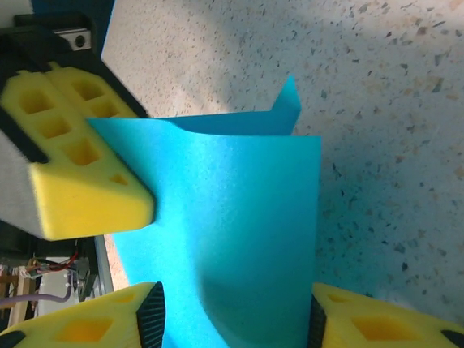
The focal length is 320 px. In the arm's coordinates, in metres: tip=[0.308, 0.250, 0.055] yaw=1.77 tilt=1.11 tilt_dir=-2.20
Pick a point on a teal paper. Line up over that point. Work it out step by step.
Teal paper: pixel (228, 243)
Where the gripper would land: (229, 298)
Error right in the picture ≈ 0.011 m
Error up in the picture ≈ 0.014 m
Picture right, in the arm's axes = (cos(yaw), sin(yaw)) = (cos(1.77), sin(1.77)) = (-0.198, 0.980)
Picture up, in the arm's axes = (-sin(yaw), cos(yaw)) = (-0.980, -0.198)
Move = error right × picture right + error up × picture up = 0.011 × (-0.198, 0.980) + 0.014 × (-0.980, -0.198) = (-0.016, 0.008) m
Target = tip + move = (0.308, 0.250) + (-0.016, 0.008) = (0.292, 0.258) m
Length of the move = √((-0.016)² + 0.008²) = 0.018 m
Lined up to begin with (within 0.02 m)? 0.018 < 0.02, so yes
